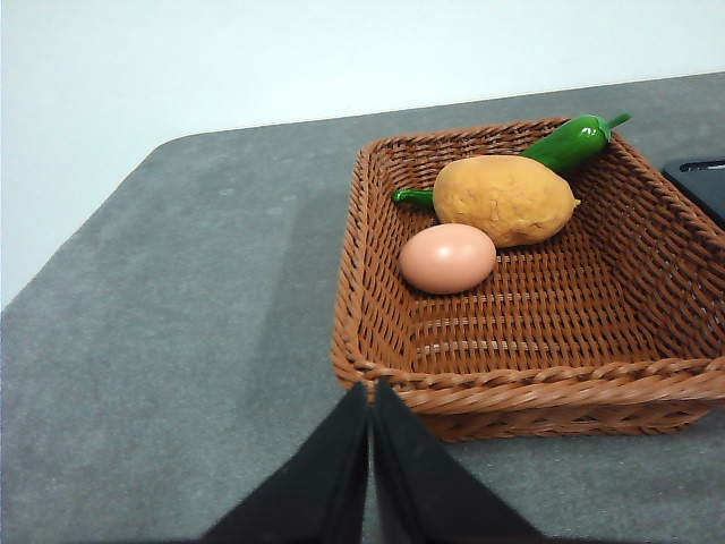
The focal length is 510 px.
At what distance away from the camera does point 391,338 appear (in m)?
0.272

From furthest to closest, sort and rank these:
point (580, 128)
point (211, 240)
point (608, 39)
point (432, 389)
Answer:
point (608, 39) > point (211, 240) > point (580, 128) > point (432, 389)

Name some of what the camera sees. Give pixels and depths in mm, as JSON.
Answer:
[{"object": "wicker basket", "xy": [511, 391], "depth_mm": 192}, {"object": "orange lumpy fruit", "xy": [504, 200], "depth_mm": 326}, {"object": "pale egg", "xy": [448, 257], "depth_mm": 306}, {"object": "green pepper", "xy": [571, 141], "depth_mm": 367}]

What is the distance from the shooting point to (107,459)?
0.262m

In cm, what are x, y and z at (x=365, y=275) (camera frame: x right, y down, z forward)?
(-0.3, 0.2, 26.9)

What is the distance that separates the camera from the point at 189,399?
292mm

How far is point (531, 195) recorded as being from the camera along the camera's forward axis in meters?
0.325

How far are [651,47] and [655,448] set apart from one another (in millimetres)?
633

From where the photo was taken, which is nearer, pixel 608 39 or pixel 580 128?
pixel 580 128

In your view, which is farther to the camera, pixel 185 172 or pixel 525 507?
pixel 185 172

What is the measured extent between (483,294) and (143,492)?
21.5cm

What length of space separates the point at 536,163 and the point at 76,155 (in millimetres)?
649

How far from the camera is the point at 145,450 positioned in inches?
10.41

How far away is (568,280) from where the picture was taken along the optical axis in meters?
0.327

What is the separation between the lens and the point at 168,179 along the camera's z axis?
1.932ft

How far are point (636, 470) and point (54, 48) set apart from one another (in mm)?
762

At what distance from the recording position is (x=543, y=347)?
0.921 feet

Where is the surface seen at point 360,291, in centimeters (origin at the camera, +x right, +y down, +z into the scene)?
(-0.5, 0.9, 25.4)
